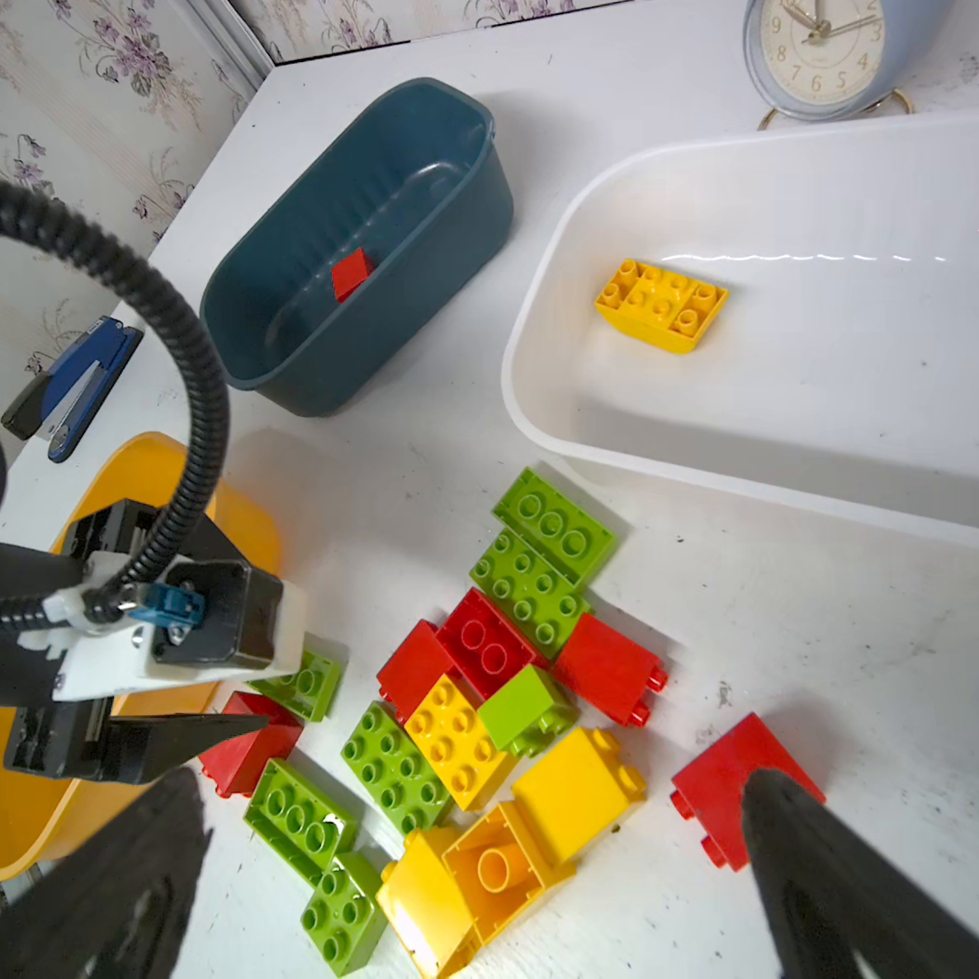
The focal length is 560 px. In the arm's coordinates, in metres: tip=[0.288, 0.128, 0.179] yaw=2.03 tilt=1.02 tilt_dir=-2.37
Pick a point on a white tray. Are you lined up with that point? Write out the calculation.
White tray: at (966, 368)
Spot straight below the gripper: (634, 790)
Offset right in the picture ≈ 0.156 m
Offset up in the picture ≈ 0.147 m
Picture right, in the arm's axes = (cos(yaw), sin(yaw)) = (cos(2.03), sin(2.03)) = (-0.443, 0.896)
Picture up, in the arm's axes = (-sin(yaw), cos(yaw)) = (-0.896, -0.443)
Move = offset right × picture right + offset up × picture up = 0.156 × (-0.443, 0.896) + 0.147 × (-0.896, -0.443) = (-0.201, 0.075) m
Goal = tip + move = (0.288, 0.128) + (-0.201, 0.075) = (0.087, 0.203) m
Distance to move = √((-0.201)² + 0.075²) = 0.215 m
Lined up (within 0.02 m)? 0.215 ≥ 0.02, so no
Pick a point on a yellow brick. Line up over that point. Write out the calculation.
Yellow brick: at (581, 787)
Spot straight below the gripper: (634, 790)
Offset right in the picture ≈ -0.019 m
Offset up in the picture ≈ 0.002 m
Picture right, in the arm's axes = (cos(yaw), sin(yaw)) = (cos(2.03), sin(2.03)) = (-0.443, 0.896)
Picture up, in the arm's axes = (-sin(yaw), cos(yaw)) = (-0.896, -0.443)
Move = offset right × picture right + offset up × picture up = -0.019 × (-0.443, 0.896) + 0.002 × (-0.896, -0.443) = (0.007, -0.018) m
Goal = tip + move = (0.288, 0.128) + (0.007, -0.018) = (0.295, 0.110) m
Distance to move = √(0.007² + (-0.018)²) = 0.019 m
Lined up before the move (within 0.02 m)? 0.019 < 0.02, so yes
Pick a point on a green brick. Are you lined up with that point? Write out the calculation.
Green brick: at (383, 757)
Spot straight below the gripper: (634, 790)
Offset right in the picture ≈ -0.128 m
Offset up in the picture ≈ 0.015 m
Picture right, in the arm's axes = (cos(yaw), sin(yaw)) = (cos(2.03), sin(2.03)) = (-0.443, 0.896)
Picture up, in the arm's axes = (-sin(yaw), cos(yaw)) = (-0.896, -0.443)
Move = offset right × picture right + offset up × picture up = -0.128 × (-0.443, 0.896) + 0.015 × (-0.896, -0.443) = (0.043, -0.121) m
Goal = tip + move = (0.288, 0.128) + (0.043, -0.121) = (0.331, 0.007) m
Distance to move = √(0.043² + (-0.121)²) = 0.128 m
Lined up (within 0.02 m)? 0.128 ≥ 0.02, so no
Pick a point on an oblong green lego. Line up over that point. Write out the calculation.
Oblong green lego: at (515, 574)
Spot straight below the gripper: (634, 790)
Offset right in the picture ≈ -0.051 m
Offset up in the picture ≈ 0.093 m
Picture right, in the arm's axes = (cos(yaw), sin(yaw)) = (cos(2.03), sin(2.03)) = (-0.443, 0.896)
Picture up, in the arm's axes = (-sin(yaw), cos(yaw)) = (-0.896, -0.443)
Move = offset right × picture right + offset up × picture up = -0.051 × (-0.443, 0.896) + 0.093 × (-0.896, -0.443) = (-0.061, -0.087) m
Goal = tip + move = (0.288, 0.128) + (-0.061, -0.087) = (0.227, 0.041) m
Distance to move = √((-0.061)² + (-0.087)²) = 0.106 m
Lined up before the move (within 0.02 m)? 0.106 ≥ 0.02, so no
